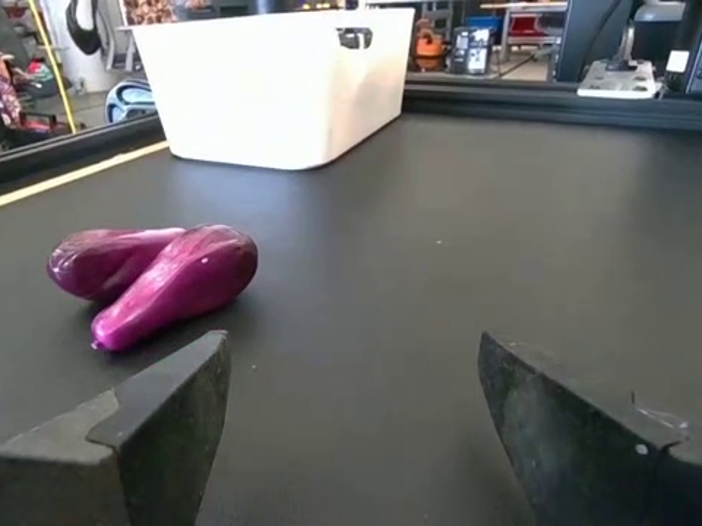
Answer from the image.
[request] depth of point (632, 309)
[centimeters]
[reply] approximately 19.4 cm
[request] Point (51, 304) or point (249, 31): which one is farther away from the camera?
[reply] point (249, 31)
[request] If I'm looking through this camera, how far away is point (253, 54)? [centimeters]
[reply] approximately 29.6 cm
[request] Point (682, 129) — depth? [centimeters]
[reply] approximately 42.0 cm
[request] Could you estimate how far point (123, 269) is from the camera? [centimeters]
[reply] approximately 18.5 cm
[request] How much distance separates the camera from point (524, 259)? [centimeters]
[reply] approximately 22.9 cm
